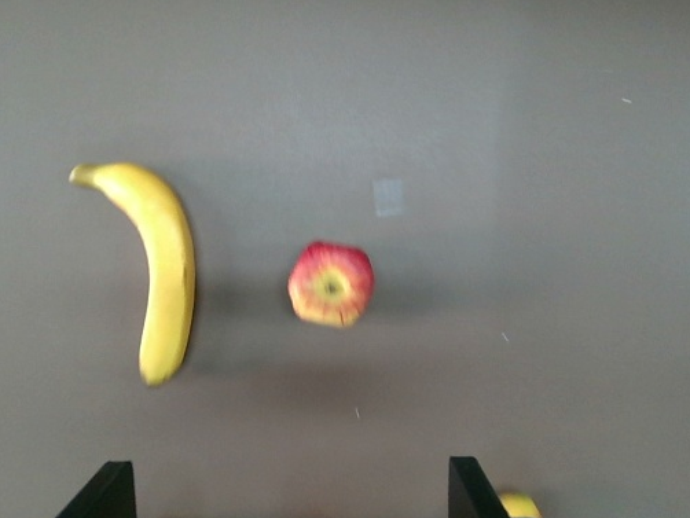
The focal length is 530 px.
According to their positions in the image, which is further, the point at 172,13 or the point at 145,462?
the point at 145,462

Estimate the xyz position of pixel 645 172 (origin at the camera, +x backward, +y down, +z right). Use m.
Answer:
(-0.461, -0.074, 0.256)

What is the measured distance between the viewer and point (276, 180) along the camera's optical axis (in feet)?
1.470

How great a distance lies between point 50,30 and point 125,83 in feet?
0.239

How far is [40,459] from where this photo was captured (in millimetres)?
463

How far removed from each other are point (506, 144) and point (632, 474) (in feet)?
1.057

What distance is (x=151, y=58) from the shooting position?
43.3 centimetres

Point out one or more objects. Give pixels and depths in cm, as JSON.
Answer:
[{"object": "banana", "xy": [168, 271], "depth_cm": 41.7}, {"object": "apple", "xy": [331, 283], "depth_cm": 40.3}]

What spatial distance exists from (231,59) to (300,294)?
0.202 meters

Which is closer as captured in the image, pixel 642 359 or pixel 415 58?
pixel 415 58

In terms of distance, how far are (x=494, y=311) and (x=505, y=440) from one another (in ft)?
0.392

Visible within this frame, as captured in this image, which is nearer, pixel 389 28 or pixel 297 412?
pixel 389 28

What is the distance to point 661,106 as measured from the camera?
456 mm

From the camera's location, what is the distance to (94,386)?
459mm

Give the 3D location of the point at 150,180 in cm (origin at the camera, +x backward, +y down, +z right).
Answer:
(-42.4, -6.3, -15.6)

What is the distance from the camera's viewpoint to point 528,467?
1.586ft

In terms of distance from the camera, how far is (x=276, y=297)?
458 mm

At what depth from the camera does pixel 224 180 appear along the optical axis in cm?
44.6
